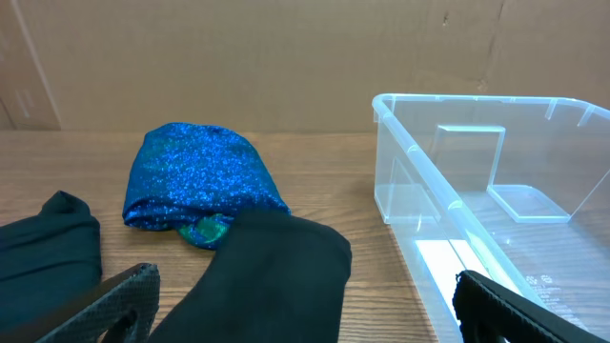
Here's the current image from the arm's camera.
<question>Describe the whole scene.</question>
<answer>Pieces of dark fabric and a shiny blue cloth lie on a brown wood-grain surface. A see-through plastic bin stands on the right, and a plain brownish panel runs across the back. Dark gripper tips show at the bottom edge.</answer>
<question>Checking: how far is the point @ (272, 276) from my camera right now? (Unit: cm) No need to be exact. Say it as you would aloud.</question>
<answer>twenty-four centimetres</answer>
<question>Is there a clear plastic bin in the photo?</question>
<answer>Yes, there is a clear plastic bin on the right side.</answer>
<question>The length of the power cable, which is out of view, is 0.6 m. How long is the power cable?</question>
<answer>The power cable is 0.6 m long.</answer>
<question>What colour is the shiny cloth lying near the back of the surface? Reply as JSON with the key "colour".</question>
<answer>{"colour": "blue"}</answer>
